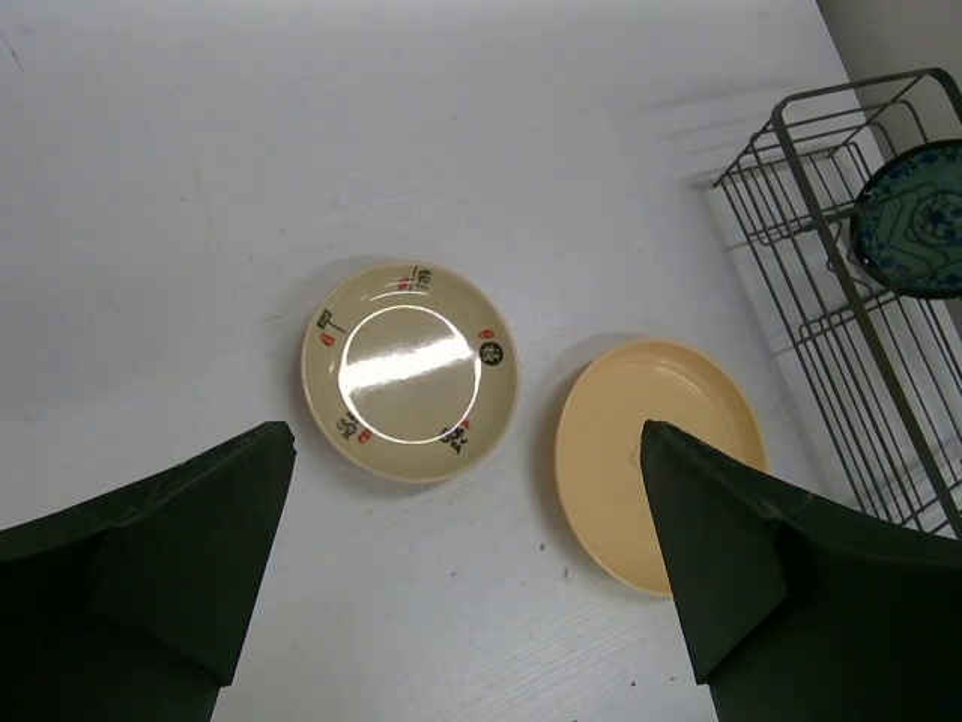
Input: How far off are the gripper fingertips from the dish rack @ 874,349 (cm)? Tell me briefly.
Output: I'd put it at 44.9 cm.
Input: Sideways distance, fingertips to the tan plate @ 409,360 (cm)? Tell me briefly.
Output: It comes to 4.6 cm to the left.
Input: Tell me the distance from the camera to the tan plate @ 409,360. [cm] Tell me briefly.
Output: 40.8 cm.
